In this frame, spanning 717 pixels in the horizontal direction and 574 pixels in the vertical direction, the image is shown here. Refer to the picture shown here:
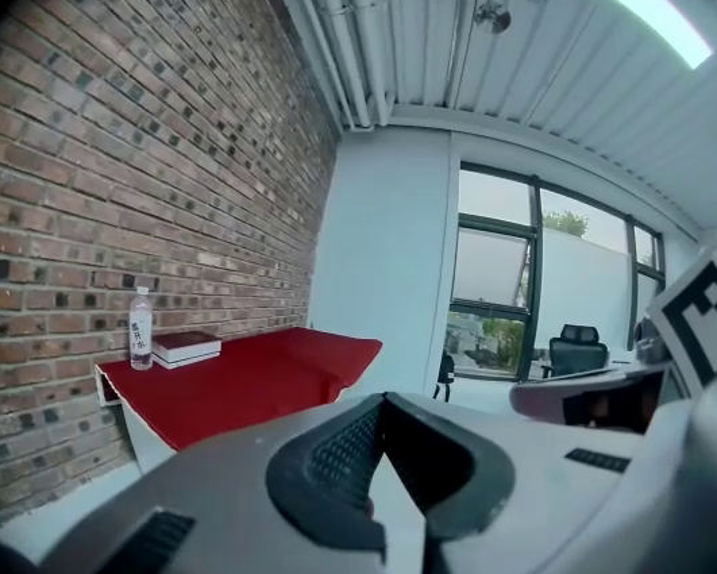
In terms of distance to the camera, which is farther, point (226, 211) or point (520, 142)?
point (520, 142)

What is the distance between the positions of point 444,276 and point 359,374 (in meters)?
1.132

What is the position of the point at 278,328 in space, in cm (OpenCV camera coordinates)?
(-53.9, 27.8, 133.0)

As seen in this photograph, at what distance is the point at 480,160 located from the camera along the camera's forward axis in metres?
1.741

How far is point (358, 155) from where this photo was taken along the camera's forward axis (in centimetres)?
177.9

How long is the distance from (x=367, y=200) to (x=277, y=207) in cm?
84.8

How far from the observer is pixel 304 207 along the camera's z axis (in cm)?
145.0

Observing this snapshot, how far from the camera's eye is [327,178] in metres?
1.716

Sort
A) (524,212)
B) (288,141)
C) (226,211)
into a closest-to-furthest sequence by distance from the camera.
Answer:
(226,211) < (288,141) < (524,212)

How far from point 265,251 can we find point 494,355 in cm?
214.4

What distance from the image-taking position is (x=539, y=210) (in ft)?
5.296

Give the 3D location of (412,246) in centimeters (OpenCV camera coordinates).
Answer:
(43.7, -33.5, 161.8)

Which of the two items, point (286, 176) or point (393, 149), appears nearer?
point (286, 176)

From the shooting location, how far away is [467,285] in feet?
5.942

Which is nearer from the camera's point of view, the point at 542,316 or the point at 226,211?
the point at 226,211

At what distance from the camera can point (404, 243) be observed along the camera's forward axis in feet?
5.355

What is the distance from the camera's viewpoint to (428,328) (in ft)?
5.048

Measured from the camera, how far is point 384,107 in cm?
135.7

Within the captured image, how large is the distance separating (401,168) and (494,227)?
3.517 ft

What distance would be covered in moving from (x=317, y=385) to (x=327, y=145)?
1.827m

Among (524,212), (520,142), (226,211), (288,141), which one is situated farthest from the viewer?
(524,212)

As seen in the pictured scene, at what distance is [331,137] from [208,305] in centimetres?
167.8

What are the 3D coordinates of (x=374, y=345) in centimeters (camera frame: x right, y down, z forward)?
(9.6, 35.6, 121.6)
